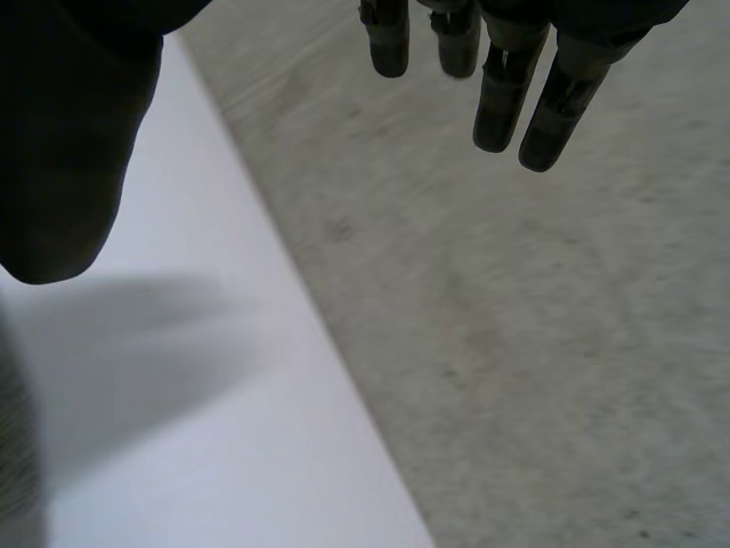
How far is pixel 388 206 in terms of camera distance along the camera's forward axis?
20.20 inches

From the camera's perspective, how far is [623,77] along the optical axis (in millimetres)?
449

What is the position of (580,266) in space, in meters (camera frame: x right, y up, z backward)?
(0.228, 0.004, -0.465)

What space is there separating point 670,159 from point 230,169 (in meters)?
0.46

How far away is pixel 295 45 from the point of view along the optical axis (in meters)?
0.53

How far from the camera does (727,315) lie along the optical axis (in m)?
0.43

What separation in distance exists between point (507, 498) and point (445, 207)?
0.33 meters

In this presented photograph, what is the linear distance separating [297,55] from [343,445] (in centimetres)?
44.3

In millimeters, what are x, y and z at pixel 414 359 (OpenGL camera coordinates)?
(61, -101, -512)

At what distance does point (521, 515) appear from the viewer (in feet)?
1.60

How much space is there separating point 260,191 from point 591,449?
18.50 inches

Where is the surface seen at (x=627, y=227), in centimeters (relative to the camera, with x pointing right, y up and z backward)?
(27.1, 4.3, -45.3)

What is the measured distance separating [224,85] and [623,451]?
0.62 m

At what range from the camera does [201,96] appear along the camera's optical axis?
0.54m

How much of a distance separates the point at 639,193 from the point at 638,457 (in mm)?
270

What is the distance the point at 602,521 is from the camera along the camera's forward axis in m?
0.47

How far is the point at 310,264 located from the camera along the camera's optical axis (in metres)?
0.54

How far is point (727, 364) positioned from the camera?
0.43 metres
